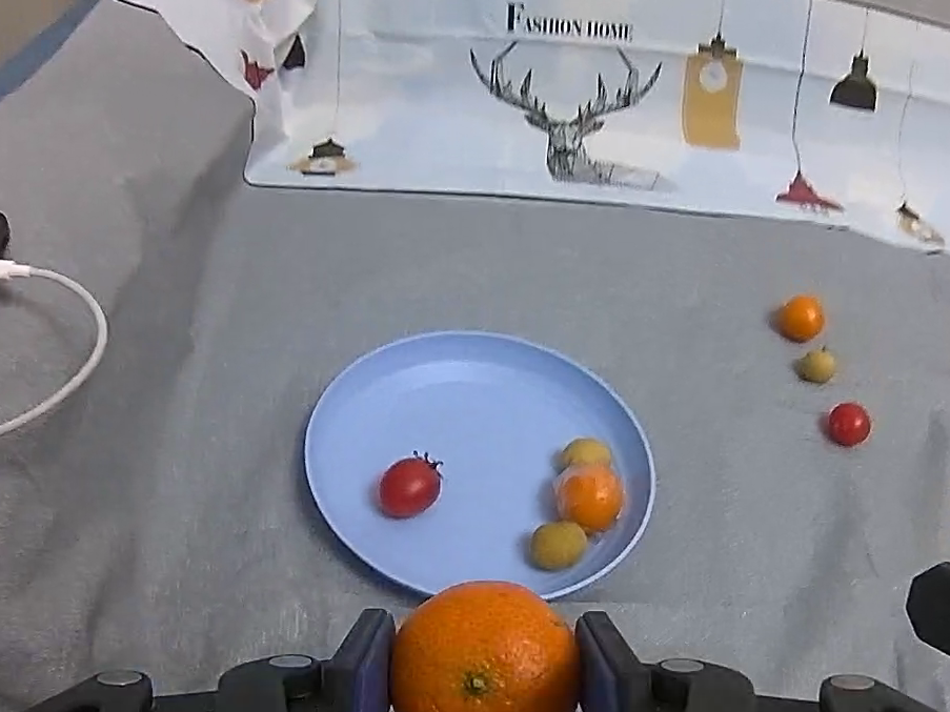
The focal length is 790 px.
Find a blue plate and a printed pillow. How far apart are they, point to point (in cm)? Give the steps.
Blue plate: pixel (408, 390), depth ≈ 47.5 cm
Printed pillow: pixel (619, 96), depth ≈ 72.9 cm
Offset across the image ≈ 36.3 cm
Depth offset = 72.9 − 47.5 = 25.4 cm
Total distance = √(offset across the image² + depth offset²) = √(36.3² + 25.4²) = 44.3 cm
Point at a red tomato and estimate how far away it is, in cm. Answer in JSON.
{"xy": [847, 424], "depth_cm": 49.9}
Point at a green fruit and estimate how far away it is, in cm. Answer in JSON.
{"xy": [815, 366], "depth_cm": 53.9}
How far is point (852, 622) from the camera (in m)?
0.405
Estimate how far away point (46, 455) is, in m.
0.301
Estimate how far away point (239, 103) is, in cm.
53.6
